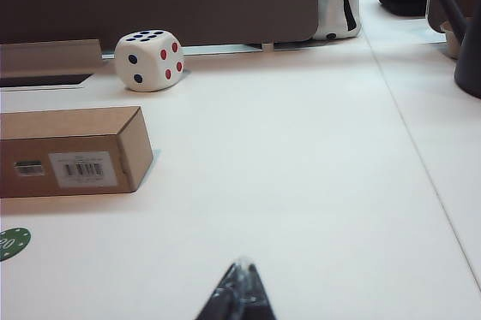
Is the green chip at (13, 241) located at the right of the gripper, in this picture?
no
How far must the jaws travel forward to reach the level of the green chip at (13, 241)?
Roughly 16.3 centimetres ahead of the tips.
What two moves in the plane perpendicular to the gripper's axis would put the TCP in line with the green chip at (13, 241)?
Shift 22.5 centimetres left and 18.9 centimetres down.
